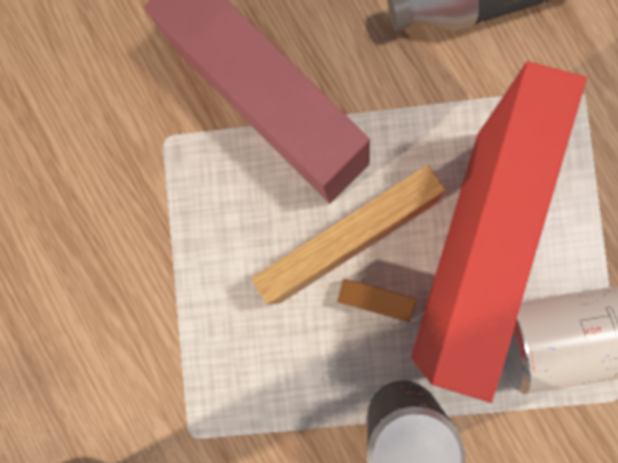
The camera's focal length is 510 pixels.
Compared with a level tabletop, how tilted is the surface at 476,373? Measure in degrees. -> 0
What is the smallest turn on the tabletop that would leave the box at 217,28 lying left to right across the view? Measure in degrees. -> 45
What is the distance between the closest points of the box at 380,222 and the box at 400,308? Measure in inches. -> 0.5
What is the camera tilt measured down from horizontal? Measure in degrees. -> 80
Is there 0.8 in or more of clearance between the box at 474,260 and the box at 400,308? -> No
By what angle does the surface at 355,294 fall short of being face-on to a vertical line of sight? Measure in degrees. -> 0
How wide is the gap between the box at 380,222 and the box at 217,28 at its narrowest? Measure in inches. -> 1.1
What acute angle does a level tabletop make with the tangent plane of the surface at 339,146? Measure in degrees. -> 0
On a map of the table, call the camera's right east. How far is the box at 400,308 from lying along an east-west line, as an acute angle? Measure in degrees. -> 16
